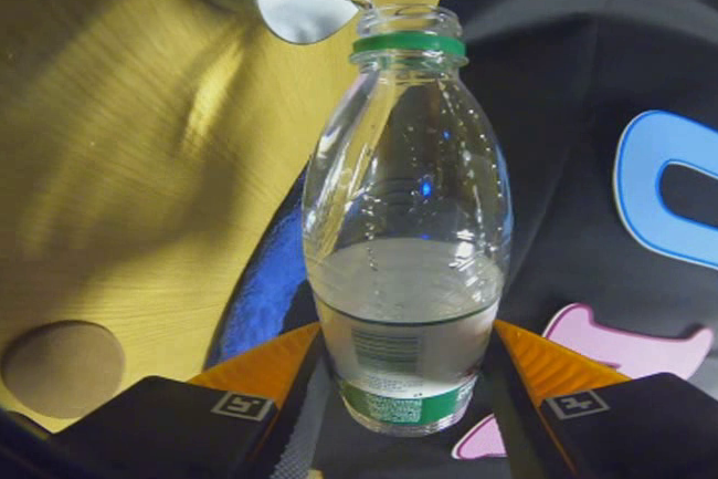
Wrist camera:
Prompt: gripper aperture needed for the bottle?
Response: It measures about 6.0cm.

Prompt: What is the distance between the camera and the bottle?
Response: Estimated at 9.1cm.

